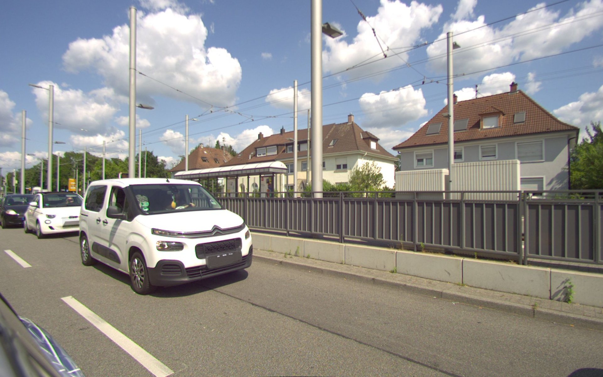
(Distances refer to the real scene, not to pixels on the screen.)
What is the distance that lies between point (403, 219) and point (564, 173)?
1026 inches

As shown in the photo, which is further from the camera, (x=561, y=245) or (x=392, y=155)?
(x=392, y=155)

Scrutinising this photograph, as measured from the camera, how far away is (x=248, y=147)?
53.0m

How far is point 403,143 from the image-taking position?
32119 millimetres

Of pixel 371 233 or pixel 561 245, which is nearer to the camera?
pixel 561 245

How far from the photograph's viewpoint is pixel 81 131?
23885 millimetres

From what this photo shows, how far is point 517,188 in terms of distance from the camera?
425cm

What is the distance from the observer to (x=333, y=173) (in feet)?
123

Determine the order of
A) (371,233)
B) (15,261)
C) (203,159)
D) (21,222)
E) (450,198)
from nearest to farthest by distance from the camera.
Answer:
(450,198) → (371,233) → (15,261) → (21,222) → (203,159)

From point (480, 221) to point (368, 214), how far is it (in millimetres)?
1778

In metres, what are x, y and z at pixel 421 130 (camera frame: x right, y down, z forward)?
(12.94, -5.79, 32.66)

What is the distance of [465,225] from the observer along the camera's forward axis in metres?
4.57

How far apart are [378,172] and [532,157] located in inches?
516

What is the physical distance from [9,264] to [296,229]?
6047 millimetres

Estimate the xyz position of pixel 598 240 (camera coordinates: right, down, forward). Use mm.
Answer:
(3523, 601, 3656)

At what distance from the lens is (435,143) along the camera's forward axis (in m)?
29.1

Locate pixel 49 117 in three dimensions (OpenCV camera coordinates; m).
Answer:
(-17.66, -4.84, 22.36)

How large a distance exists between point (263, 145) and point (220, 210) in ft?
148

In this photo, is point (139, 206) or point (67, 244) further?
point (67, 244)

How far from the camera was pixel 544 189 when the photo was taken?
398cm

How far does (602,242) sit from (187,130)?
101 ft

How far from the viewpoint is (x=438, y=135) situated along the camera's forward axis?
30.6 meters

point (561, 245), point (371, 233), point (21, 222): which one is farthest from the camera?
point (21, 222)
